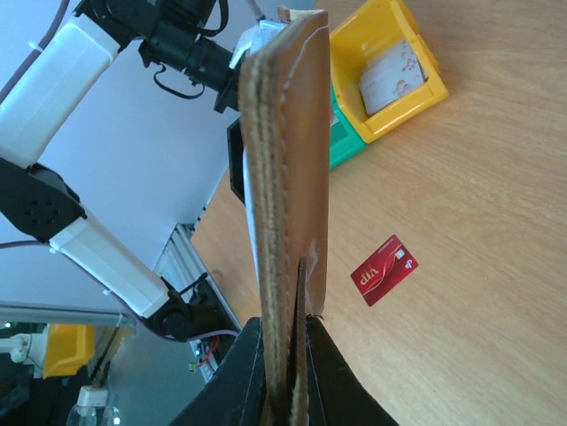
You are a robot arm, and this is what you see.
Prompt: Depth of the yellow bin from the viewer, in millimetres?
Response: 514

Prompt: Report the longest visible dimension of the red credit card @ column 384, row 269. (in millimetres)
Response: 84

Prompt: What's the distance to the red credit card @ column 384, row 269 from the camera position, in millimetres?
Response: 449

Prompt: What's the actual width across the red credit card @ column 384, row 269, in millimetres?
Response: 51

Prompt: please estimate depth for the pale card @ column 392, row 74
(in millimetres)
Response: 493

